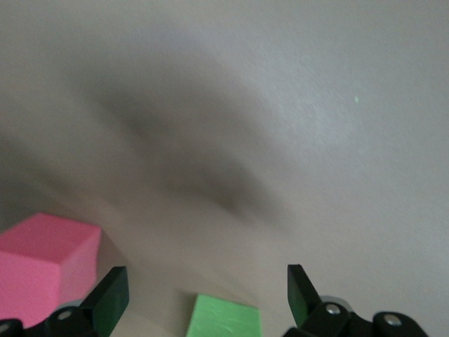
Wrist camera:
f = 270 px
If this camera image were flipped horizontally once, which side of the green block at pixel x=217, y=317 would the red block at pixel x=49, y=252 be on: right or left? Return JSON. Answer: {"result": "right"}
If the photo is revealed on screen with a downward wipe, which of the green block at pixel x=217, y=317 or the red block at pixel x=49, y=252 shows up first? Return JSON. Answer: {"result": "the red block"}
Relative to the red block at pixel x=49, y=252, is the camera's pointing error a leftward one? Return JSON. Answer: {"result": "no"}
